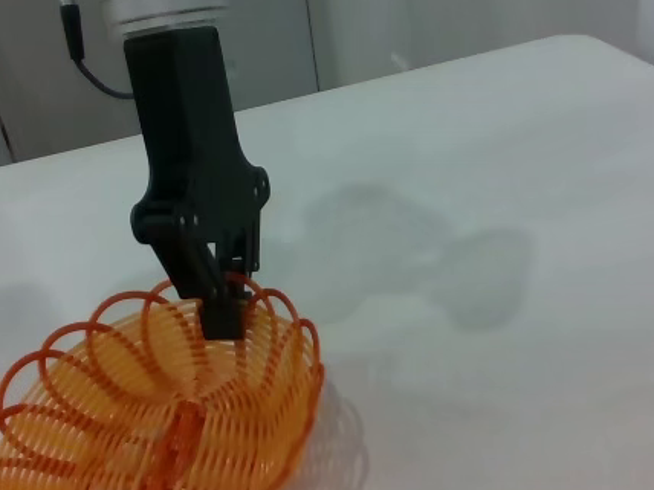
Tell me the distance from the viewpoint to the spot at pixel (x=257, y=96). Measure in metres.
~2.100 meters
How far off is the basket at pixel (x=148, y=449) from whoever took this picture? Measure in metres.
~0.415 meters
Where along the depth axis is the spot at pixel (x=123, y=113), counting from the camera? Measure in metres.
~2.023 meters
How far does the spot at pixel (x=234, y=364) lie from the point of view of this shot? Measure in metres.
~0.445 meters
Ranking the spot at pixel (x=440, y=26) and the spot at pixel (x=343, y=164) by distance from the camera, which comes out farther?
The spot at pixel (x=440, y=26)
